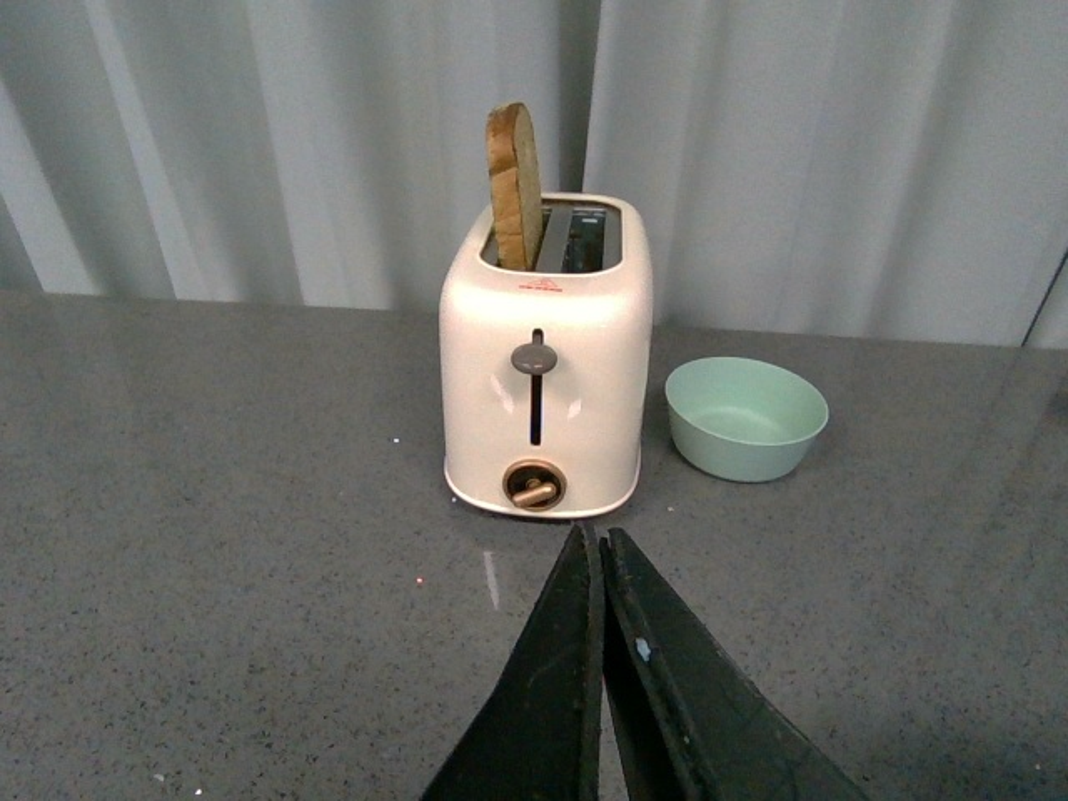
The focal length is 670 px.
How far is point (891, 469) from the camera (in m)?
0.502
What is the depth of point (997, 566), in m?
0.415
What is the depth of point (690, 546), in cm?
43.0
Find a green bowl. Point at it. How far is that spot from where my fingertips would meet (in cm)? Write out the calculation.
Where the fingertips would meet: at (591, 550), depth ≈ 10.2 cm
Green bowl: at (746, 418), depth ≈ 54.8 cm
Forward = object depth − fingertip depth = 54.8 − 10.2 = 44.6 cm
Right of the fingertips ≈ 16.7 cm
Down from the fingertips ≈ -1.5 cm
Total distance = √(forward² + right² + down²) = √(44.6² + 16.7² + (-1.5)²) = 47.6 cm
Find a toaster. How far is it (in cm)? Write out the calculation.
Position in the image: (543, 342)
Opposite edges: (441, 356), (648, 356)
Size in the image = 648 − 441 = 207 px
Actual size ≈ 12.1 cm
Distance from the camera = focal length × actual size ÷ size in the image = 670 × 12.1 ÷ 207 = 39.2 cm
